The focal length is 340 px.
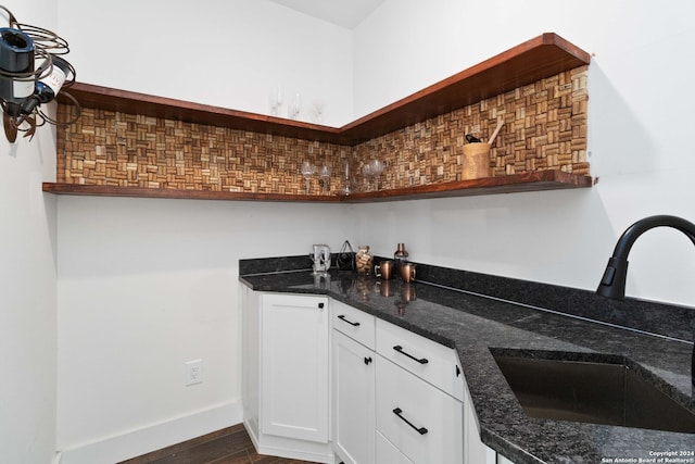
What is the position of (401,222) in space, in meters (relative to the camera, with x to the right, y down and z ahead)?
(0.35, -0.06, 2.22)

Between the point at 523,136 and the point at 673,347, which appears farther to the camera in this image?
the point at 523,136

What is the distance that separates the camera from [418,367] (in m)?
1.25

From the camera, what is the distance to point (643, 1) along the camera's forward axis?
1157 mm

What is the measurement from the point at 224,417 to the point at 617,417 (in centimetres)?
201

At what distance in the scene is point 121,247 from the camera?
1858 millimetres

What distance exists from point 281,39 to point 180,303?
1859mm

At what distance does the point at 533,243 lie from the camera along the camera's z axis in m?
1.49

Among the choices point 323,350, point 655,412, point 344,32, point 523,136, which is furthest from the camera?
point 344,32

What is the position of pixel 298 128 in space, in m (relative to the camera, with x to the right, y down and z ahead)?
(-0.31, -0.65, 2.16)

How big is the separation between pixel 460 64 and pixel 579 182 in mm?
942

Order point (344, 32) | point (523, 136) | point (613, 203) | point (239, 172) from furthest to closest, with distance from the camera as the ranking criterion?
1. point (344, 32)
2. point (239, 172)
3. point (523, 136)
4. point (613, 203)

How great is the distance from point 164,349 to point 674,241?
236 centimetres

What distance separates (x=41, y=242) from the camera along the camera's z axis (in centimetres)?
144

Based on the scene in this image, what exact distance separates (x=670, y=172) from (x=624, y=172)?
0.12 meters

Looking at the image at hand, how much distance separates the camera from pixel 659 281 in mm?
1133

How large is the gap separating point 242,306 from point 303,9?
2082 mm

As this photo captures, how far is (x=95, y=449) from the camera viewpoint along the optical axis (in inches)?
70.1

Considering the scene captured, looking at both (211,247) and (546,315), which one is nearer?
(546,315)

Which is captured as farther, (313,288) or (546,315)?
(313,288)

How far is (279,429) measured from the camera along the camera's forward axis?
1.84 m

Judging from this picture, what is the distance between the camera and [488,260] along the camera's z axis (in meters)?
1.68

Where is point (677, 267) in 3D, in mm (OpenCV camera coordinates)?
(1052, 114, 1097)
